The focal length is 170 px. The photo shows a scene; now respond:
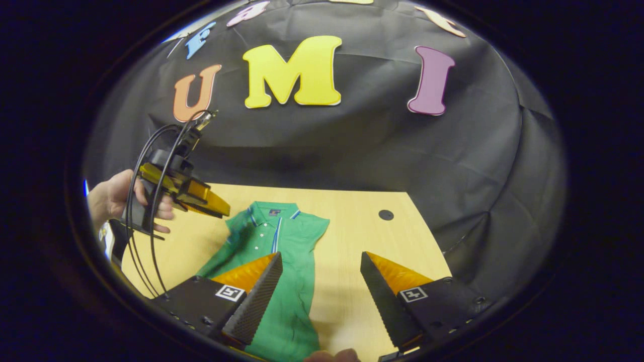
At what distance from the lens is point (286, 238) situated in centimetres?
40.1

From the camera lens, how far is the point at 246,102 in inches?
17.85

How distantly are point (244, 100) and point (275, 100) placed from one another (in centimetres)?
12.8

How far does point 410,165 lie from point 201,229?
2.547ft

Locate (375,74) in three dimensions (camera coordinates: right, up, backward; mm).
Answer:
(158, 379, -355)

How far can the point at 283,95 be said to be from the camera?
436 millimetres

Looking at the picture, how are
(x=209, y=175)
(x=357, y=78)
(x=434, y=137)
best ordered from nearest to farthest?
(x=357, y=78), (x=434, y=137), (x=209, y=175)

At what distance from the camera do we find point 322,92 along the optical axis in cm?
41.9

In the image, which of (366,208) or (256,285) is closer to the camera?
(256,285)

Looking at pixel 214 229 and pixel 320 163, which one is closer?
pixel 214 229

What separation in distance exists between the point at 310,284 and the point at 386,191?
503mm

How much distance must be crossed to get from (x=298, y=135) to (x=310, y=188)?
25.0cm

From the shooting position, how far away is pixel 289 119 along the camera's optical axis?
0.49m

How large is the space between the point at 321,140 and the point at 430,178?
18.20 inches

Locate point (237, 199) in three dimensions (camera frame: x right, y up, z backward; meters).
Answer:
(-0.323, -0.060, -0.545)

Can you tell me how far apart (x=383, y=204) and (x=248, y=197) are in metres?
0.50

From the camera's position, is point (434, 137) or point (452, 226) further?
point (452, 226)

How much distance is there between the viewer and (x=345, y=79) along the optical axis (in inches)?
15.10

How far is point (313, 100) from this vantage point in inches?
17.23

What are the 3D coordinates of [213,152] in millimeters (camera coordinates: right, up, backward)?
(-487, 165, -581)

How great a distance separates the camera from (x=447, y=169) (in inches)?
19.57

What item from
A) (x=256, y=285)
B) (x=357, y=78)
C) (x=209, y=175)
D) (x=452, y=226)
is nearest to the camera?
(x=256, y=285)

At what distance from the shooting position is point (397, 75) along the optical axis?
33.8 centimetres
